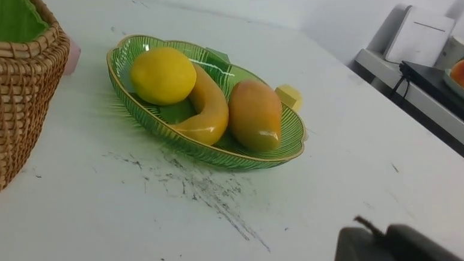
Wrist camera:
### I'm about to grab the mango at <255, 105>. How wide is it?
I'd put it at 5.6 cm.

